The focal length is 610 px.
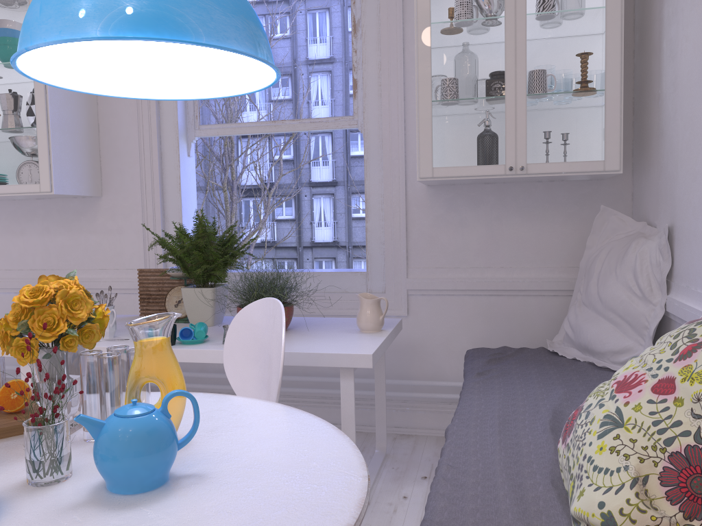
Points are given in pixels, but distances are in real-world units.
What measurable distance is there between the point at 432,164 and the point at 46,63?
1575 millimetres

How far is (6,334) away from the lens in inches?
49.5

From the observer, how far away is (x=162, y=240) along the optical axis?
2.59 metres

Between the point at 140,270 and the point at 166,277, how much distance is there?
0.49 feet

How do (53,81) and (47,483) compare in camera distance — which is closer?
(47,483)

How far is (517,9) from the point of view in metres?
2.46

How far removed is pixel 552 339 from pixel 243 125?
1954mm

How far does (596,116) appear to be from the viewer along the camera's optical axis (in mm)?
2428

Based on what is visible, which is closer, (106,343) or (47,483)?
(47,483)

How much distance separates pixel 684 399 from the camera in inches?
39.0

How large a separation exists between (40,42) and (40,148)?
209 cm

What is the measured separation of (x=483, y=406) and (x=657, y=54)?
1550 millimetres

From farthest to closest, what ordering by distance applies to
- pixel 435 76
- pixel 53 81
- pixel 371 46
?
pixel 371 46 → pixel 435 76 → pixel 53 81

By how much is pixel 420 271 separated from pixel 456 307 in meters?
0.25

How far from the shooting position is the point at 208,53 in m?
1.60

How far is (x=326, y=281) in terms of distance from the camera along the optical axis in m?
3.17

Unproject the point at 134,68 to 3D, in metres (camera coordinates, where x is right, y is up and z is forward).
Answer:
(-0.57, 0.51, 1.59)

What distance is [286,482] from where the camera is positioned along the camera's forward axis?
3.43 feet

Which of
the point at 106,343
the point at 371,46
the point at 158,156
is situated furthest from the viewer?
the point at 158,156

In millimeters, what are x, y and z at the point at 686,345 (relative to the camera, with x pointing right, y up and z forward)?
(593, -146, 1074)

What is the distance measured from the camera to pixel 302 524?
90 centimetres

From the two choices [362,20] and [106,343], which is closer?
[106,343]

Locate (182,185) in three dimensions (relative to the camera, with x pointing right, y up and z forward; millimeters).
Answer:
(-924, 422, 3325)
